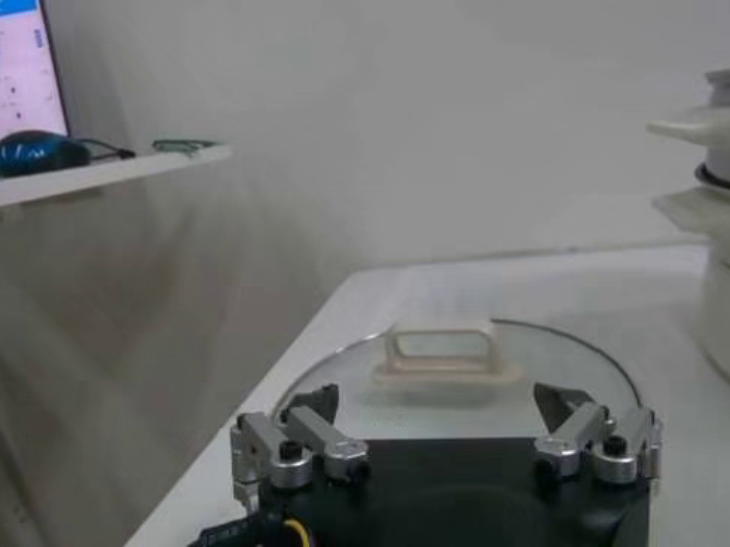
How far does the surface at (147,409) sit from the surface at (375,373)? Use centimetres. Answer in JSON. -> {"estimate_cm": 72.4}
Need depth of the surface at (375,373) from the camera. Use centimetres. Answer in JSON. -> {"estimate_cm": 39.6}
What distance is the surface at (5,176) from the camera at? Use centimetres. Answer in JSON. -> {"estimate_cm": 46.9}
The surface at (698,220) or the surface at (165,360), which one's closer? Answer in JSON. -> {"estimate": "surface at (698,220)"}
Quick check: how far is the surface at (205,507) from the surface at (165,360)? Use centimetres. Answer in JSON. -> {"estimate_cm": 63.8}
